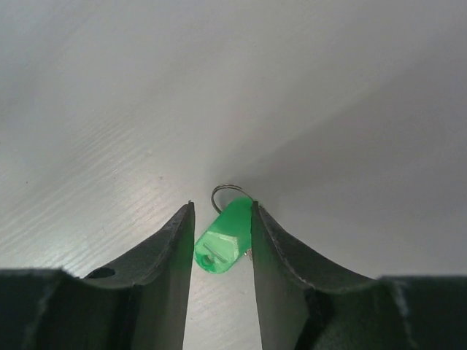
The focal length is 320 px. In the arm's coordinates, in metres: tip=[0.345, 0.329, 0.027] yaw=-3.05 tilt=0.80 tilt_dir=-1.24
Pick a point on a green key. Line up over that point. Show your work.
Green key: at (223, 243)
Going straight down, the gripper lands at: (227, 205)
Error right in the picture ≈ -0.001 m
Error up in the picture ≈ -0.020 m
Picture right, in the arm's axes = (cos(yaw), sin(yaw)) = (cos(-3.05), sin(-3.05)) = (-0.996, -0.091)
Picture up, in the arm's axes = (-sin(yaw), cos(yaw)) = (0.091, -0.996)
Move = error right × picture right + error up × picture up = -0.001 × (-0.996, -0.091) + (-0.020) × (0.091, -0.996) = (-0.001, 0.020) m
Target = tip + move = (0.345, 0.329) + (-0.001, 0.020) = (0.344, 0.349) m
Length of the move = √((-0.001)² + 0.020²) = 0.02002 m
Lined up already (within 0.02 m)? 0.02002 ≥ 0.02, so no
